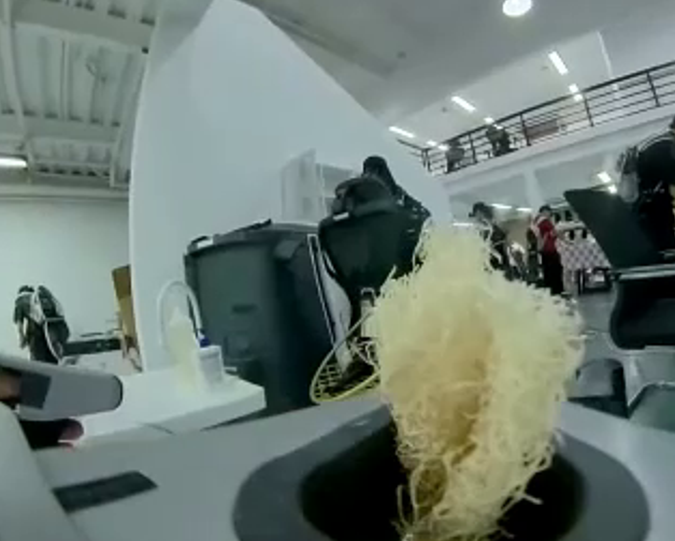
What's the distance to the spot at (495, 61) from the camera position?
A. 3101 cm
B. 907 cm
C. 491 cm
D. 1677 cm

C.

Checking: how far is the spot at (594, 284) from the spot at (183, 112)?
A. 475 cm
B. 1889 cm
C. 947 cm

A.

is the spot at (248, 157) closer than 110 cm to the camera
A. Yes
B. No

B.

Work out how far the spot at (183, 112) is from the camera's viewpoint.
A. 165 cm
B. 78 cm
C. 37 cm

A.

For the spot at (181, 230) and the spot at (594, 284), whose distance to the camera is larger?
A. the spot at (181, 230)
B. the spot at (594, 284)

B.

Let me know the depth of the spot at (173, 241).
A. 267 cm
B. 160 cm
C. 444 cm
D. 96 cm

B.

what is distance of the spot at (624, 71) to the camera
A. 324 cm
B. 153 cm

A.

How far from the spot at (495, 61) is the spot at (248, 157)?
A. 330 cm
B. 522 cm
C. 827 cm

B.

